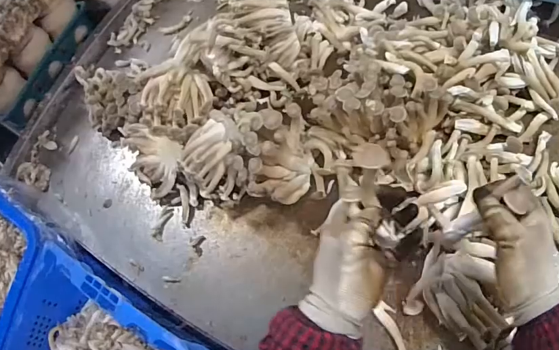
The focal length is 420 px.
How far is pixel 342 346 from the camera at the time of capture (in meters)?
0.362

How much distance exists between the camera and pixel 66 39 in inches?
44.98

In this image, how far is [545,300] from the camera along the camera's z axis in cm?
31.0

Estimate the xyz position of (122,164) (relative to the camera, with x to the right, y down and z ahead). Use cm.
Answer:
(-35.2, -2.2, 88.6)

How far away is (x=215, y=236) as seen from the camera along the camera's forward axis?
71.2 centimetres

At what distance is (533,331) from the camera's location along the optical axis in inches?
12.08

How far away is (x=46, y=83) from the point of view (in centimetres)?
112.5

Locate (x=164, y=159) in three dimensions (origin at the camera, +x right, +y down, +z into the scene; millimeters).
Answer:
(-213, -27, 749)

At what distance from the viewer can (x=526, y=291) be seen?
0.316m

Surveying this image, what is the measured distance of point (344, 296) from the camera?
366 mm

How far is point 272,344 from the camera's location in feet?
1.242

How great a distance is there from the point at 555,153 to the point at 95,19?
50.53 inches

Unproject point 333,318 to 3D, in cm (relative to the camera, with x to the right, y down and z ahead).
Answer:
(4.5, 13.1, 36.4)
